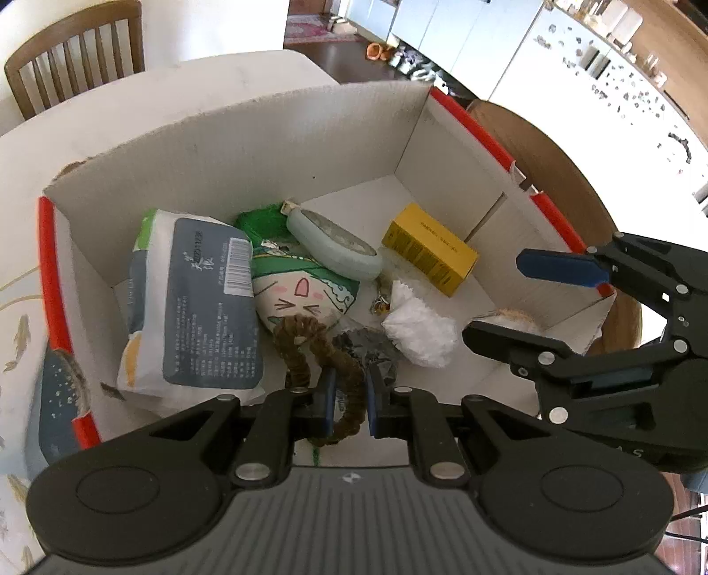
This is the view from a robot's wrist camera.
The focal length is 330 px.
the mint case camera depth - 197 mm
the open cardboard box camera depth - 166 mm
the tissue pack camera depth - 155 mm
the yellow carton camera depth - 239 mm
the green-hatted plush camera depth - 186 mm
